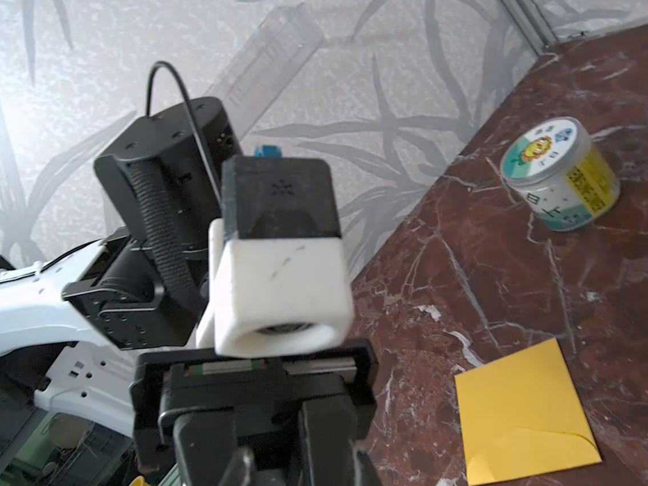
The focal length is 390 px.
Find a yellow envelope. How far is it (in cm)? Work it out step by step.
Location: (521, 415)
Endpoints: (463, 442), (578, 399)
Size in pixels = √((578 − 463)² + (442 − 399)²) = 123 px
Physical size ≈ 10.7 cm
Distance = focal length × physical size / size in pixels = 390 × 10.7 / 123 = 33.9 cm
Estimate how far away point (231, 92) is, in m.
0.659
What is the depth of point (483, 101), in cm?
73.9
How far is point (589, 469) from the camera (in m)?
0.293
